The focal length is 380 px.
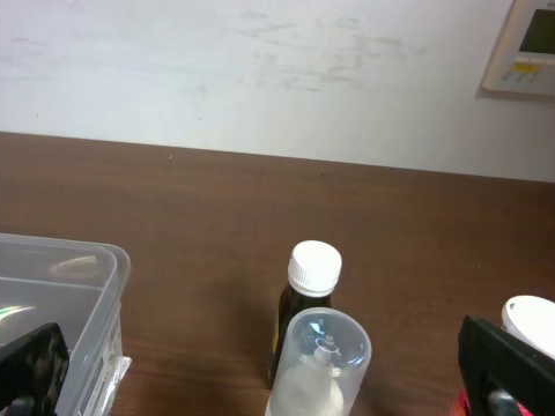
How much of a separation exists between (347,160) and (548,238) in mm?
292

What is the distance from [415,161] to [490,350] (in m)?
0.606

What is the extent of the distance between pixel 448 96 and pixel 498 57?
7.9 centimetres

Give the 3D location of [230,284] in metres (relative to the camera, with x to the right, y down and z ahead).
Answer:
(-0.045, 0.073, 0.353)

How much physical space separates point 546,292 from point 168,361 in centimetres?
38.1

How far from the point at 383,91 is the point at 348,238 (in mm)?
265

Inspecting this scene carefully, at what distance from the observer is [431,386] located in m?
0.289

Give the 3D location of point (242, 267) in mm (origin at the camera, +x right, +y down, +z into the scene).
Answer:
(-36, 60, 377)

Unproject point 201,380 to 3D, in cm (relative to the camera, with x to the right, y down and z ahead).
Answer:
(-5.4, 12.4, 26.4)

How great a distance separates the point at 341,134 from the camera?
617 mm

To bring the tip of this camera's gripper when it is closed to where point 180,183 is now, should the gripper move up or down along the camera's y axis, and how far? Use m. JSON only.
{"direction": "up", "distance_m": 0.069}

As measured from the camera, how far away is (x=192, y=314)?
0.315 meters

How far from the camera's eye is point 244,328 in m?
0.310

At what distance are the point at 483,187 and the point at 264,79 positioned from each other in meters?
0.387

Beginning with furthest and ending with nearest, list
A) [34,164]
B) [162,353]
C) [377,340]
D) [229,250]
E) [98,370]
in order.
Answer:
1. [34,164]
2. [229,250]
3. [377,340]
4. [162,353]
5. [98,370]

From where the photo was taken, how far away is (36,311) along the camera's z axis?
0.247 m

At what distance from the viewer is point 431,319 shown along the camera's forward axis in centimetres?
35.0

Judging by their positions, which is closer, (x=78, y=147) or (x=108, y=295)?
(x=108, y=295)

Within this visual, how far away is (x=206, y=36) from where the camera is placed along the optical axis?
21.01 inches

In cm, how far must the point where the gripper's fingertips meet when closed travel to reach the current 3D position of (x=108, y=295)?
13.4

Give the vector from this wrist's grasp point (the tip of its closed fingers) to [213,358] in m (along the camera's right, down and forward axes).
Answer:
(-0.041, 0.080, 0.187)

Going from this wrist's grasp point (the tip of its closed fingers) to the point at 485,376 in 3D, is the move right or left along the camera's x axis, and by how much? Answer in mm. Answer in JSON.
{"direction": "right", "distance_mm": 50}

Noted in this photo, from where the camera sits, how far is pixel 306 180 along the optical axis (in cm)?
56.5

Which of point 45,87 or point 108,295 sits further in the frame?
point 45,87

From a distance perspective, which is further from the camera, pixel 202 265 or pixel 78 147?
pixel 78 147

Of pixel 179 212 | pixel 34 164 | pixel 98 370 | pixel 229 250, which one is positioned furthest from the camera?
pixel 34 164

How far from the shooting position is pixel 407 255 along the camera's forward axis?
1.417 ft
